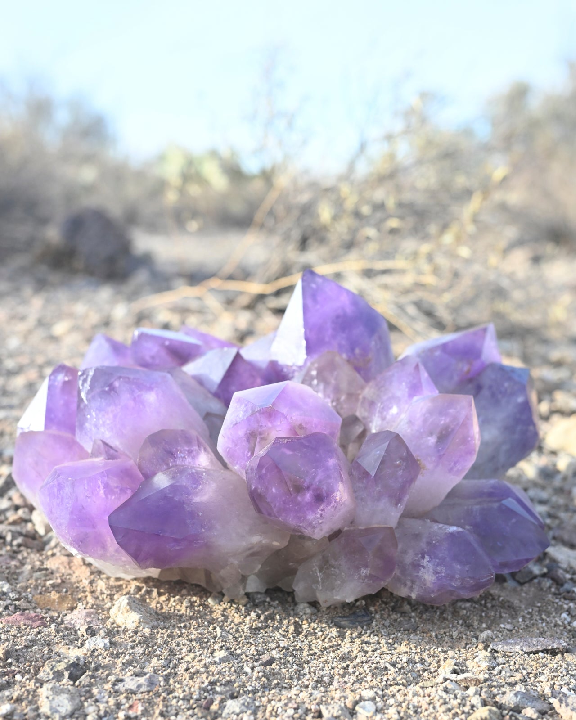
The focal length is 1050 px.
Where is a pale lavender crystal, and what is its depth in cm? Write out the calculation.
Location: (196, 524)
Edges: (114, 512), (288, 536)
Apparent size = sqrt((288 - 114)^2 + (536 - 512)^2) = 176 px
Physical size: about 7.6 cm
Depth = focal length * physical size / apparent size = 1050 * 7.6 / 176 = 45.3 cm
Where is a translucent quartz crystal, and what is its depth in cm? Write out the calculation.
Location: (290, 458)
Edges: (16, 447), (520, 458)
Apparent size = sqrt((520 - 16)^2 + (458 - 447)^2) = 504 px
Physical size: about 22.6 cm
Depth = focal length * physical size / apparent size = 1050 * 22.6 / 504 = 47.1 cm
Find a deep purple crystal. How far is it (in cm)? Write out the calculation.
Location: (331, 327)
Edges: (285, 312), (392, 352)
Apparent size = sqrt((392 - 285)^2 + (352 - 312)^2) = 114 px
Physical size: about 5.6 cm
Depth = focal length * physical size / apparent size = 1050 * 5.6 / 114 = 51.6 cm
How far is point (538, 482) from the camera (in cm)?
63.5
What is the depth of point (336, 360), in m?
0.50
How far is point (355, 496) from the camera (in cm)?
45.6
